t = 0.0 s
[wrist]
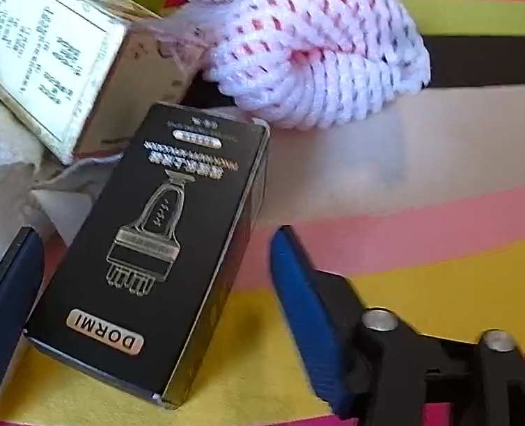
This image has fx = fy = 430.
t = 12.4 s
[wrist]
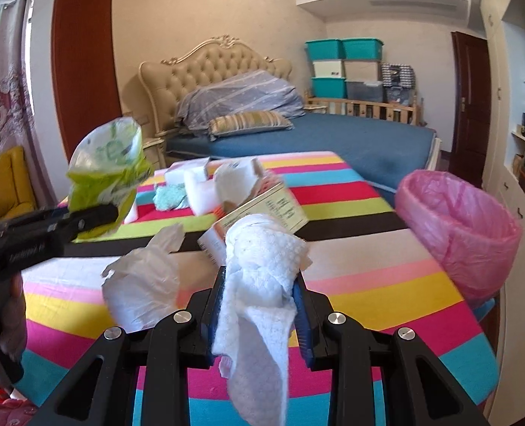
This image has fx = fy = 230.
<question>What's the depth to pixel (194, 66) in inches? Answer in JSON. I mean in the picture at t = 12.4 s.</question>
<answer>{"estimate_in": 76.1}</answer>
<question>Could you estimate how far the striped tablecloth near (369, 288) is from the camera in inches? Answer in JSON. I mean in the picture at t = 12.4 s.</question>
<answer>{"estimate_in": 7.7}</answer>
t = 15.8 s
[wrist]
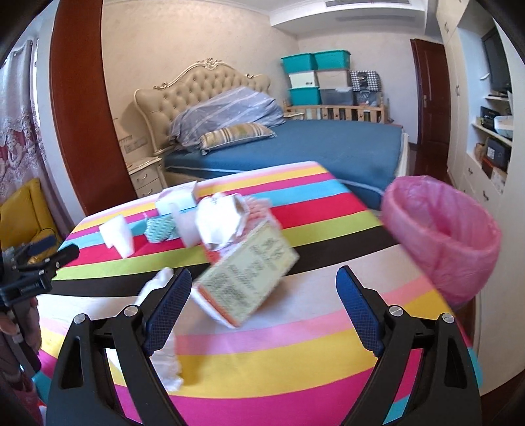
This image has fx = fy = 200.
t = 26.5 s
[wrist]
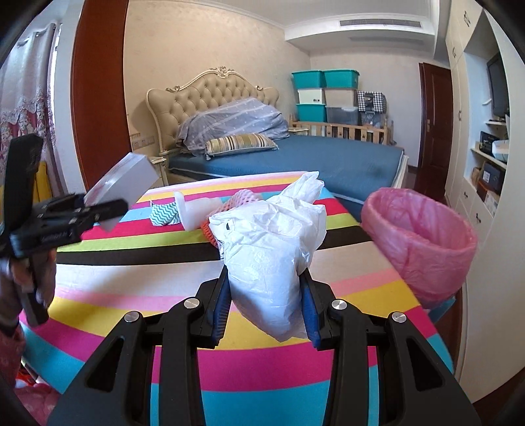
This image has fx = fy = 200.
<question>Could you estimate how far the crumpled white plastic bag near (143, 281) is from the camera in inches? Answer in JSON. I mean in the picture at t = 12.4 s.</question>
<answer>{"estimate_in": 6.4}</answer>
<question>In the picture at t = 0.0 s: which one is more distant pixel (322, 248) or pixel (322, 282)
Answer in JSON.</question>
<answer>{"estimate": "pixel (322, 248)"}</answer>
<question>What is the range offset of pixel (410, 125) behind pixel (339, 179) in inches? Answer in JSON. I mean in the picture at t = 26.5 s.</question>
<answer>{"estimate_in": 74.8}</answer>
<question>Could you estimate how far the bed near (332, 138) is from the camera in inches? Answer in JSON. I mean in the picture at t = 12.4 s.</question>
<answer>{"estimate_in": 49.0}</answer>
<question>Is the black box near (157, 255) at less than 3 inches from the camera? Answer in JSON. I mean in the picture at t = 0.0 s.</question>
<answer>{"estimate": false}</answer>
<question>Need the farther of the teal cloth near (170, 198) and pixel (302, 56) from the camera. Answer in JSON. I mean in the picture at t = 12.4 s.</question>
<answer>{"estimate": "pixel (302, 56)"}</answer>
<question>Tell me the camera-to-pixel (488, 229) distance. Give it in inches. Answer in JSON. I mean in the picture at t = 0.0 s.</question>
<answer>{"estimate_in": 6.2}</answer>
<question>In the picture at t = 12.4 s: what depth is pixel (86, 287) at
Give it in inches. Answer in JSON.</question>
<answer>{"estimate_in": 8.6}</answer>
